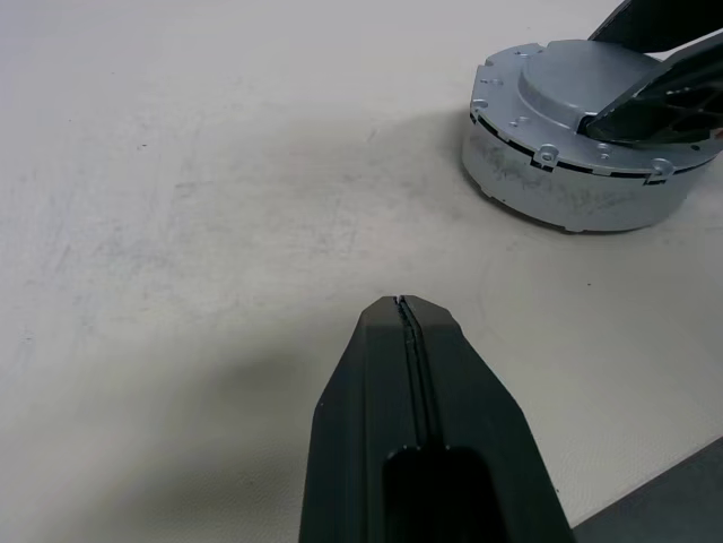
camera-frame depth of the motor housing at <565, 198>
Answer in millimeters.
159 mm

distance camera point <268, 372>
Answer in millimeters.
131 mm

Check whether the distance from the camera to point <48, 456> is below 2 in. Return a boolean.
False

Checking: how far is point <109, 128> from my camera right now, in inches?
8.8 in

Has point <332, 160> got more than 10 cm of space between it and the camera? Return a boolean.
True

